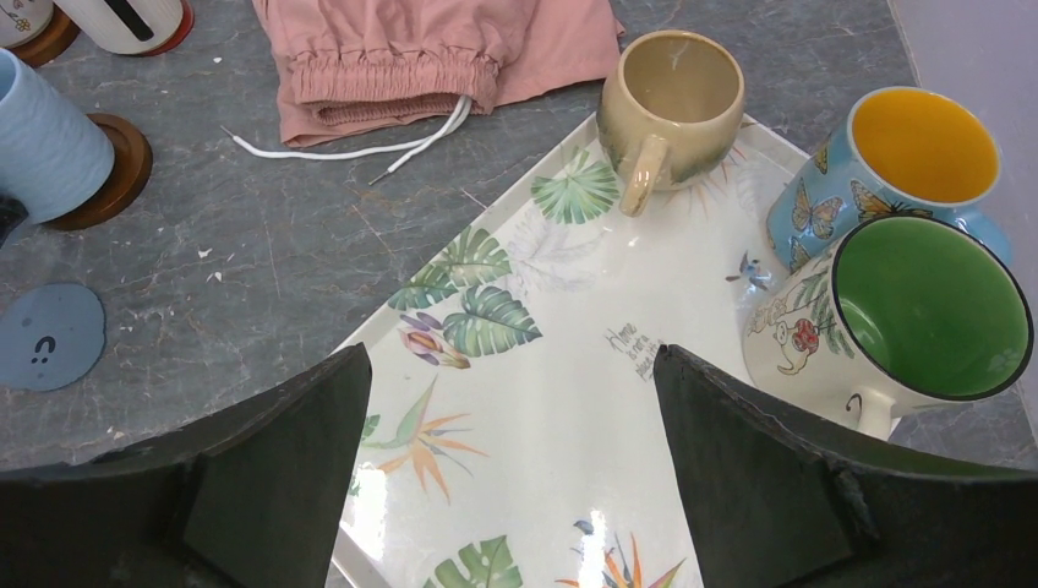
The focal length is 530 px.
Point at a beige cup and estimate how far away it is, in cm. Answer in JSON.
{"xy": [668, 80], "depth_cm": 39.2}
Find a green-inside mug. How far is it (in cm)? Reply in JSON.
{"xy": [891, 333], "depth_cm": 35.1}
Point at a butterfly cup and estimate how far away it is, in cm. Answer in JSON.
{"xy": [906, 159], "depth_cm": 33.7}
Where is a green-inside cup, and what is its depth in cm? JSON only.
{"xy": [932, 303], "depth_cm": 31.4}
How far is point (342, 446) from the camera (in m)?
0.125
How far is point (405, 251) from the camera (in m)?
0.413
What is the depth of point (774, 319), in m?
0.326
